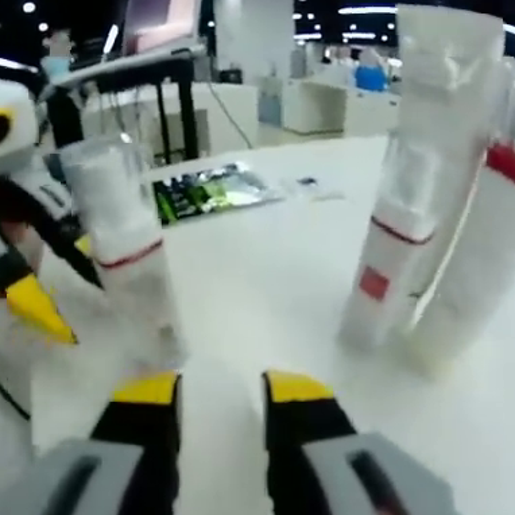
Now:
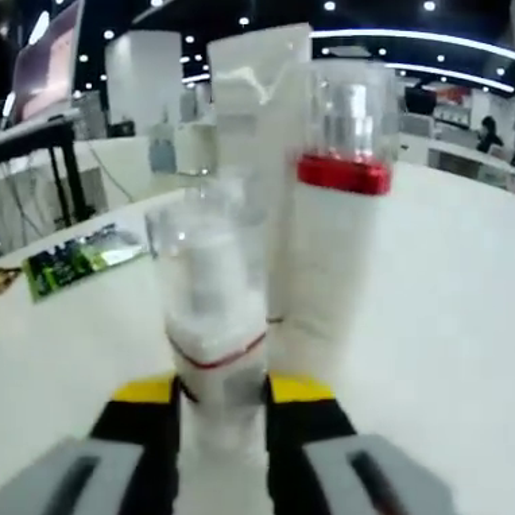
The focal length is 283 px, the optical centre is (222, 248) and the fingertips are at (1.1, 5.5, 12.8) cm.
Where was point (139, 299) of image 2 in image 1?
[264, 246]
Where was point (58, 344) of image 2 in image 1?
[175, 277]
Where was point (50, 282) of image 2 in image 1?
[167, 213]
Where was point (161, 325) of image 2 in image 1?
[288, 277]
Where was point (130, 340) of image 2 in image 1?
[249, 286]
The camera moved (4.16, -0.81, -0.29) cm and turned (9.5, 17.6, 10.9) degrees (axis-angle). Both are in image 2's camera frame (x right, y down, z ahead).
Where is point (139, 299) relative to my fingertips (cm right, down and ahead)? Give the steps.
Same point in image 1: (264, 246)
Lens distortion: too large to triangulate
Depth: about 25.1 cm
Right of the camera: about -7.7 cm
Down from the camera: about 4.8 cm
Offset = (right, down, depth) - fingertips = (-7.7, 4.8, 25.1) - (1.1, 5.5, 12.8) = (-8.8, -0.7, 12.3) cm
Between the fingers? no
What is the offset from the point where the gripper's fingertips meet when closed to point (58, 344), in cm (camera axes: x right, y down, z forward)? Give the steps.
Same point in image 1: (175, 277)
Lens distortion: too large to triangulate
Depth: about 19.7 cm
Right of the camera: about -13.7 cm
Down from the camera: about 8.0 cm
Offset = (right, down, depth) - fingertips = (-13.7, 8.0, 19.7) - (1.1, 5.5, 12.8) = (-14.8, 2.5, 6.9) cm
Between the fingers? no
